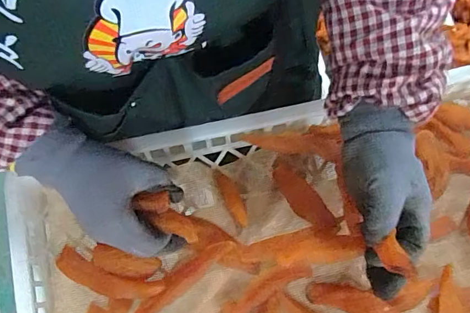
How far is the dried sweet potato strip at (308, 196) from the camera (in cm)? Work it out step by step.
Endpoints: (275, 160), (329, 233)
Real size ≈ 9.3 cm
Apparent size = √((329 - 275)² + (233 - 160)²) = 91 px
Focal length ≈ 420 px
Distance = focal length × real size / apparent size = 420 × 9.3 / 91 = 42.9 cm
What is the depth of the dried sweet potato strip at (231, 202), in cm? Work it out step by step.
Endpoints: (218, 169), (245, 227)
Real size ≈ 6.8 cm
Apparent size = √((245 - 218)² + (227 - 169)²) = 64 px
Distance = focal length × real size / apparent size = 420 × 6.8 / 64 = 44.6 cm
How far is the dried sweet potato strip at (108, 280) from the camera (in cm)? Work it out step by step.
Endpoints: (57, 256), (156, 294)
Real size ≈ 11.1 cm
Apparent size = √((156 - 57)² + (294 - 256)²) = 106 px
Distance = focal length × real size / apparent size = 420 × 11.1 / 106 = 44.0 cm
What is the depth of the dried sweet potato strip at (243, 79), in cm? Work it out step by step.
Endpoints: (217, 100), (273, 62)
Real size ≈ 6.2 cm
Apparent size = √((273 - 217)² + (100 - 62)²) = 68 px
Distance = focal length × real size / apparent size = 420 × 6.2 / 68 = 38.3 cm
